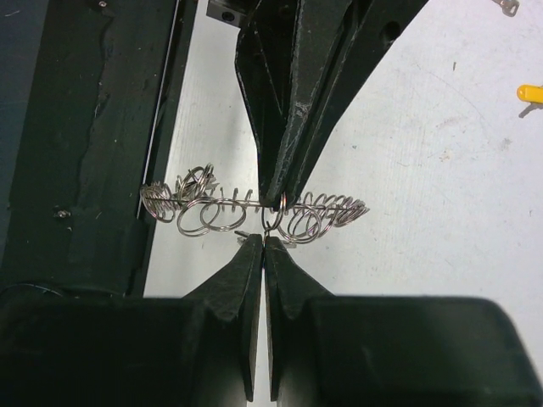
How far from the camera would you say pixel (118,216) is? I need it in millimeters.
378 millimeters.

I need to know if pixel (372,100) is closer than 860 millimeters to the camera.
Yes.

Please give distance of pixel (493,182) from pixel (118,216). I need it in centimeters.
48.6 centimeters.

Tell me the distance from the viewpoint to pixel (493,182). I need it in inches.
17.8 inches.

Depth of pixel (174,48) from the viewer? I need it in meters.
0.395 meters.

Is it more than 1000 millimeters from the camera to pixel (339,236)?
No.

